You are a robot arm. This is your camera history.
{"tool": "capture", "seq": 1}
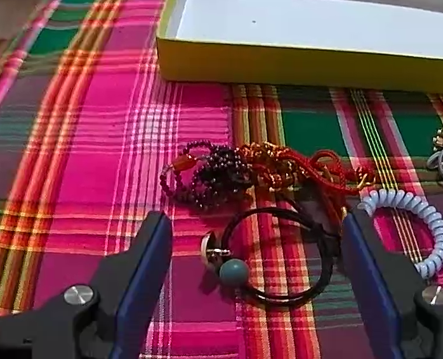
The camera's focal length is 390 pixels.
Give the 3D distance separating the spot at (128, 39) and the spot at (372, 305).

About 10.6 in.

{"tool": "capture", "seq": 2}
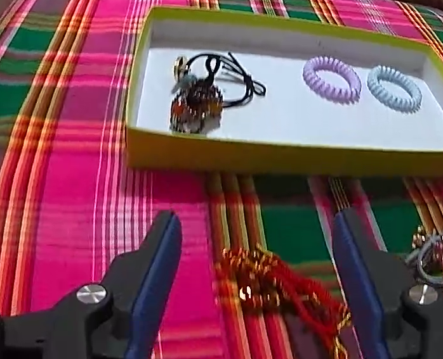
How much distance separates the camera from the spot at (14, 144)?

About 9.0 in.

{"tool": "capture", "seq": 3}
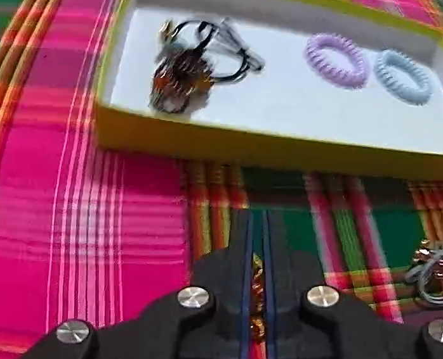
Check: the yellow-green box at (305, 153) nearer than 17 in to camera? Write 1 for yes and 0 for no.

1

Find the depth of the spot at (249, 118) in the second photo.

About 10.8 in.

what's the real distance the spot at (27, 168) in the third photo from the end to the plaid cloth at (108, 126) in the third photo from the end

About 2.3 in.

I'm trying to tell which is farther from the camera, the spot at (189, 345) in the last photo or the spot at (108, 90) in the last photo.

The spot at (108, 90) in the last photo.

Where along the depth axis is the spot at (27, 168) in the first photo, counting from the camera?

About 8.3 in.

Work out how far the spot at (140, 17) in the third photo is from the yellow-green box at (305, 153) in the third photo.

About 6.2 in.

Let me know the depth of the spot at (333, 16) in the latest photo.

About 11.4 in.

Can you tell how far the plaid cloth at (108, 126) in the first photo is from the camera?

About 9.1 in.

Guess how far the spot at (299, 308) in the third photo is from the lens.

About 3.2 in.

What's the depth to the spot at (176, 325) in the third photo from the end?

About 6.4 in.

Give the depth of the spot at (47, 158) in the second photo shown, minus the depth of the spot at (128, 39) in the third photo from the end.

-2.4 in.

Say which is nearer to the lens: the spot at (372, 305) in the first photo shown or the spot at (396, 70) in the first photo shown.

The spot at (372, 305) in the first photo shown.

